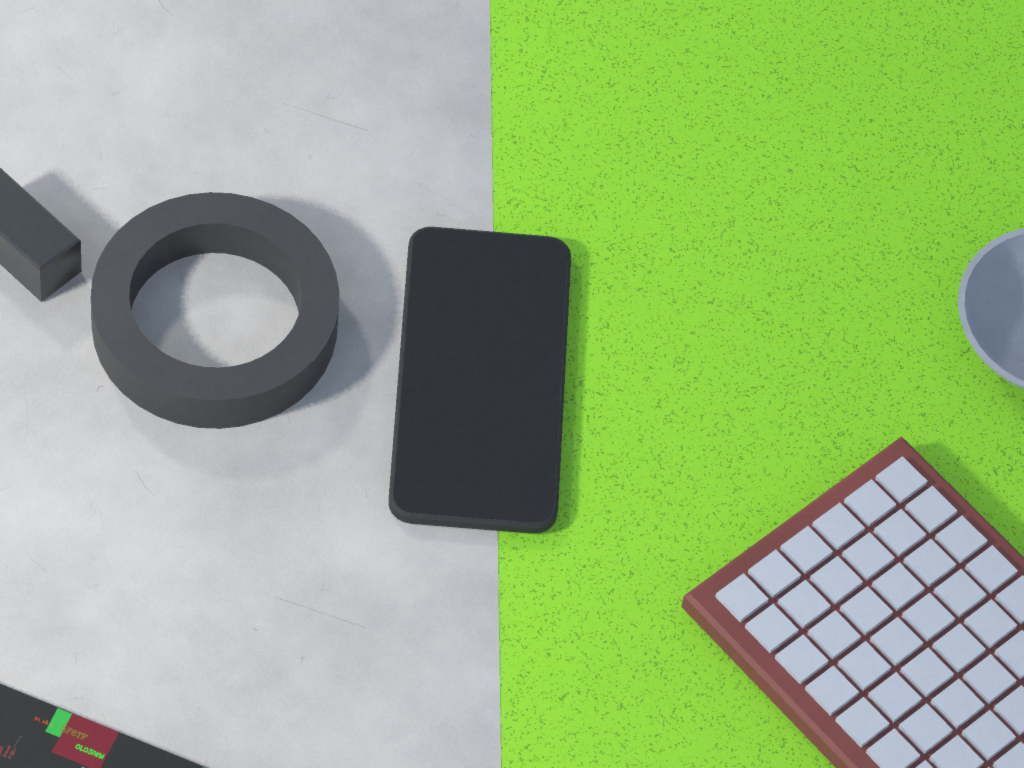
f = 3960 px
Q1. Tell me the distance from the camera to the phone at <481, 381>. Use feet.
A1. Close to 5.8ft.

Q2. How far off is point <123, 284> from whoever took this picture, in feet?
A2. 5.7ft, roughly.

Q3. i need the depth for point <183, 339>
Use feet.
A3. Somewhere near 5.8ft.

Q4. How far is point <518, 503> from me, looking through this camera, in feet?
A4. It's about 5.7ft away.

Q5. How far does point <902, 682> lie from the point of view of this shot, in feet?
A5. About 5.5ft from the camera.

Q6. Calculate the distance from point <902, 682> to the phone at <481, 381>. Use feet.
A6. About 0.8ft apart.

